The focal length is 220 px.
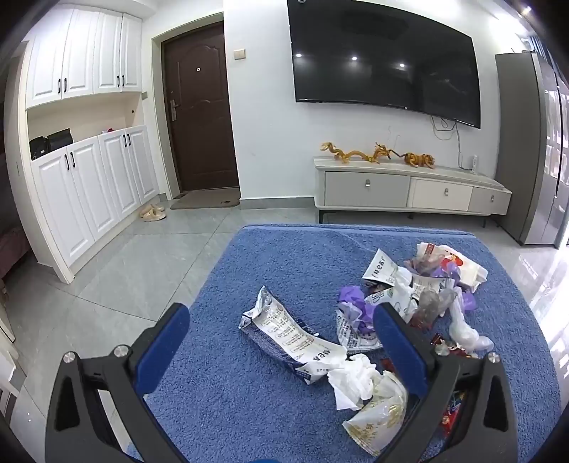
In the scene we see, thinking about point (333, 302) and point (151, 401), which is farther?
point (333, 302)

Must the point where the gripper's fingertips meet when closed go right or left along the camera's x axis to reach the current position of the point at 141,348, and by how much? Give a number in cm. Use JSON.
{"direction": "left", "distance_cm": 5.2}

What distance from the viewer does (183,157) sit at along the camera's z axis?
216.2 centimetres

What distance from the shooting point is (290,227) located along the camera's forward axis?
1.529 feet

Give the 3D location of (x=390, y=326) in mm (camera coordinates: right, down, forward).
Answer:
(48, 38, 82)

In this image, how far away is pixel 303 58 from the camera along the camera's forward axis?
1.04 meters

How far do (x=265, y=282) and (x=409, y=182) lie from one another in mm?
1298

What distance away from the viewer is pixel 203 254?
1.25 metres

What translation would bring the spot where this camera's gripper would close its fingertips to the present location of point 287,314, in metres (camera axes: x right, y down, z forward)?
(0.007, 0.054, 0.120)

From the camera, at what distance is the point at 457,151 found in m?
1.24

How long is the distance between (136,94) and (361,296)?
263.9cm

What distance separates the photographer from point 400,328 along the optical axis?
0.250 ft

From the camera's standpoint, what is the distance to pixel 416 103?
1085 millimetres

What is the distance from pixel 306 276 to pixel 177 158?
2.42 m

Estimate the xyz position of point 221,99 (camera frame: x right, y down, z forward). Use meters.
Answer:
(-0.590, -1.394, 1.789)

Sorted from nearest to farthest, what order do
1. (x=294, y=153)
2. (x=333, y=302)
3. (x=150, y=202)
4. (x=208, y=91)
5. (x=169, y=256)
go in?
(x=333, y=302), (x=169, y=256), (x=294, y=153), (x=208, y=91), (x=150, y=202)

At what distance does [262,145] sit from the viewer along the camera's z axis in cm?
147.4

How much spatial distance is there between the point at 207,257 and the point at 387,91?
158.4cm

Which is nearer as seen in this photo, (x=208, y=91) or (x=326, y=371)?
(x=326, y=371)

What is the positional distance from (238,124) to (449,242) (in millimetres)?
1502

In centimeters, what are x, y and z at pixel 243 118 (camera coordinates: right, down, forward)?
(-27.2, -87.7, 138.3)

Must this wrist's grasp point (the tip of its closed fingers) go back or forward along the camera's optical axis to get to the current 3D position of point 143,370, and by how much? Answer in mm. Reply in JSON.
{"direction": "back", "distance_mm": 75}

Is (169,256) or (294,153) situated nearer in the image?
(169,256)

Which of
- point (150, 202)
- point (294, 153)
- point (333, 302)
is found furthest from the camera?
point (150, 202)

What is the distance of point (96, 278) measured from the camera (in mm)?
1074

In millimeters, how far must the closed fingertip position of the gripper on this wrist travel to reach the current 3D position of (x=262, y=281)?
205

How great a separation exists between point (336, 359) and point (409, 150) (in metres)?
1.65
